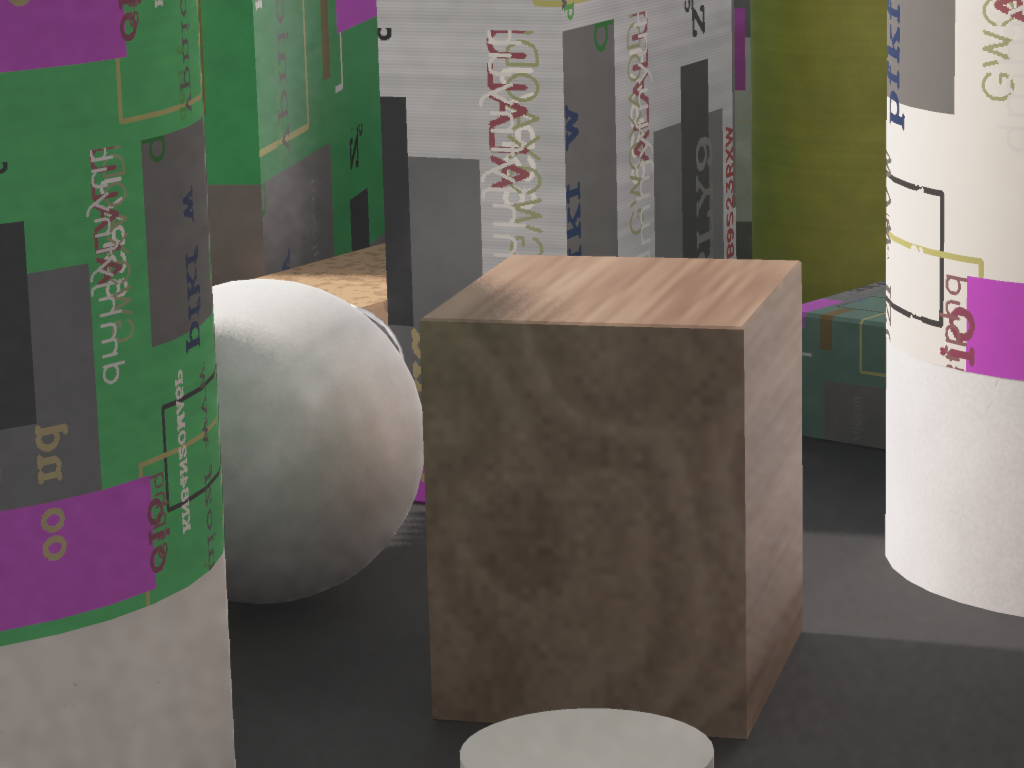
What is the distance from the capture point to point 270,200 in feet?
1.971

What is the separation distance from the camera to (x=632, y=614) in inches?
16.15

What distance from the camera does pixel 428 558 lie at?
41.6cm

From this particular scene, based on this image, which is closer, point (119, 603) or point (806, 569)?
point (119, 603)

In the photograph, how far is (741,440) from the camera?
400 mm

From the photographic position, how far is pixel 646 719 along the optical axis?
1.220ft

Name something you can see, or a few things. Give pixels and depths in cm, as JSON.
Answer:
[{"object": "bulb", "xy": [309, 438], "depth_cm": 45.5}]

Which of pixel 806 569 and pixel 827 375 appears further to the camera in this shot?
pixel 827 375

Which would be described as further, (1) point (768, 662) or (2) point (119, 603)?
(1) point (768, 662)

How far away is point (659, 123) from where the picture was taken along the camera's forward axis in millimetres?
555

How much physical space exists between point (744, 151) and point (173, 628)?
40.6 cm

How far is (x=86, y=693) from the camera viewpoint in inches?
13.44

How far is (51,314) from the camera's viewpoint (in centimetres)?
33.0

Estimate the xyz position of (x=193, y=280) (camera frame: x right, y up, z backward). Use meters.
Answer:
(-0.040, 0.013, -0.353)

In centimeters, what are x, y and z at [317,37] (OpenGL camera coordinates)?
(-4.4, 7.9, -64.1)

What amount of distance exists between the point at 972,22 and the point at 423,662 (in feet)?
0.443

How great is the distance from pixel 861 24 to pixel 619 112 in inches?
5.17

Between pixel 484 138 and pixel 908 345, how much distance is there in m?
0.093
